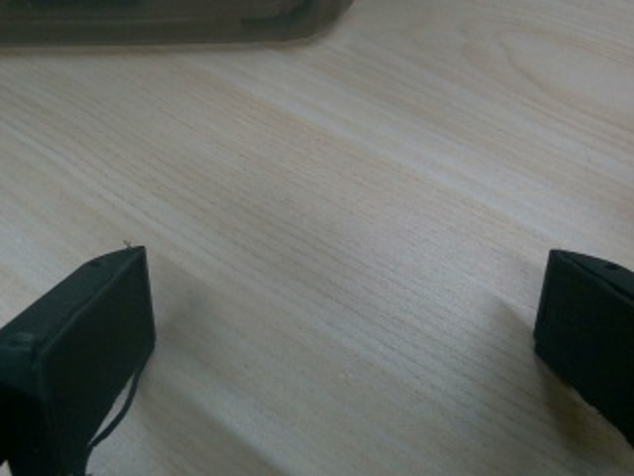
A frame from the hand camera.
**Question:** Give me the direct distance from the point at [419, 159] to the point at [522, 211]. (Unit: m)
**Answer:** about 0.031 m

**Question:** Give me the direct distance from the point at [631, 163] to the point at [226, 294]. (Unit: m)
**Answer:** about 0.120 m

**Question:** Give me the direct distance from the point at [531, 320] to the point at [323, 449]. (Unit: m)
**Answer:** about 0.057 m

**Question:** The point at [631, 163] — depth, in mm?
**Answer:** about 126 mm

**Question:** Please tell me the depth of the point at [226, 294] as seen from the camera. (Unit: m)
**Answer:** about 0.105 m

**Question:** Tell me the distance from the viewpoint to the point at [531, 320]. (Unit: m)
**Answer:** about 0.103 m

